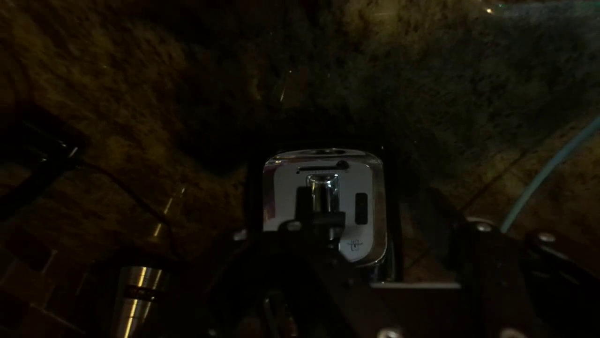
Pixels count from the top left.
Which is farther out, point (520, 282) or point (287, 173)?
point (287, 173)
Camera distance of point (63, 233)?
61.3cm
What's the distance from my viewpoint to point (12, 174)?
49.3cm
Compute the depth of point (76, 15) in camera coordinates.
31.6cm
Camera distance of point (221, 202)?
52.8cm
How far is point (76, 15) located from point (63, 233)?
44.7cm
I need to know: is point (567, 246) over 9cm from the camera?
yes
